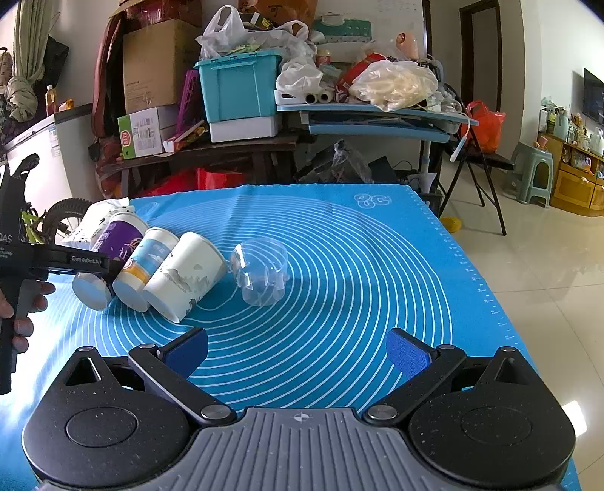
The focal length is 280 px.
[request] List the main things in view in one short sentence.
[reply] There are several cups on a blue cloth with white curved lines, a black handheld device on the left, and boxes, plastic bags, a teal bin and a stool in the background.
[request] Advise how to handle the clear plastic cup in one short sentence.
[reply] Grip it gently by its sides so the thin plastic doesn't get crushed.
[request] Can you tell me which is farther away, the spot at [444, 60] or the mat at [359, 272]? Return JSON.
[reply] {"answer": "spot at [444, 60]"}
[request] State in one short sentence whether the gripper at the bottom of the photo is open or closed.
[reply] The gripper is open, with its two blue-padded fingers spread apart.
